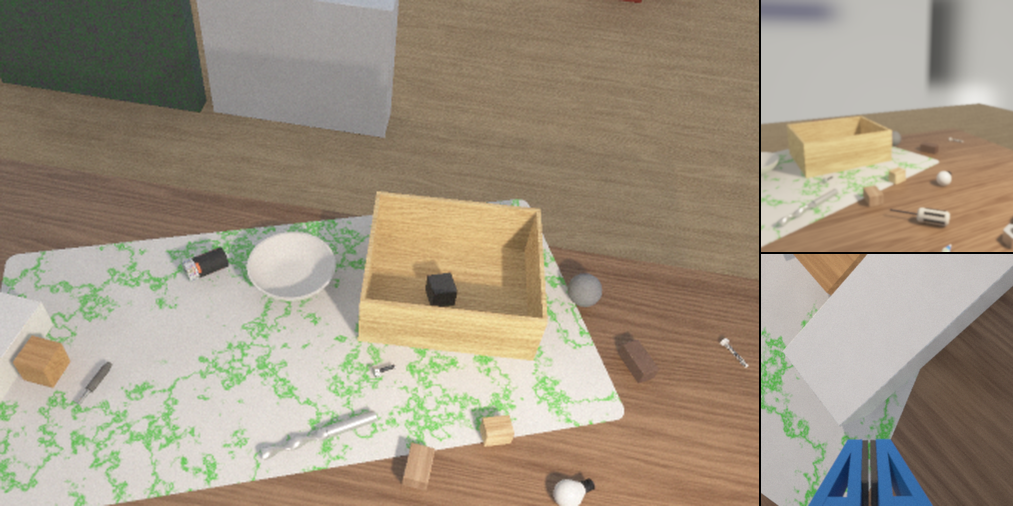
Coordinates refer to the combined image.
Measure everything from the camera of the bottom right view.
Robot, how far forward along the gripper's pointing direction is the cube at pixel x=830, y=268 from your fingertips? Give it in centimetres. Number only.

7.1

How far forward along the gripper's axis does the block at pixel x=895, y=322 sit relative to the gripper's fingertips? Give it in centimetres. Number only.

4.1

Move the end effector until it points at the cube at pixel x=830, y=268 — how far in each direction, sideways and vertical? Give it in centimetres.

left: 2.0, up: 6.1

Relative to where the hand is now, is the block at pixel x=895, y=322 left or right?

right

